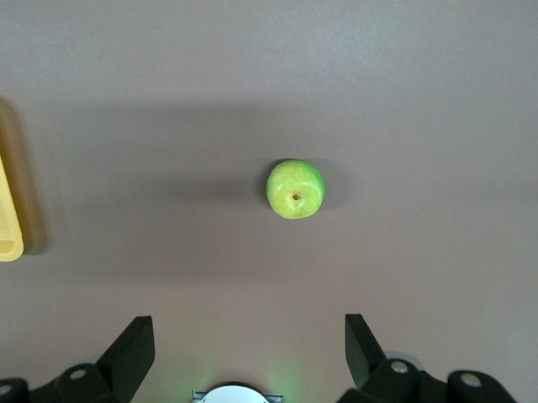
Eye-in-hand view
the green apple at (x=294, y=189), width -> About 7.9 centimeters
Depth of the green apple at (x=294, y=189) from the viewer? -> About 43.3 centimeters
What depth does the camera see the yellow tray at (x=9, y=218) at? -> About 50.0 centimeters
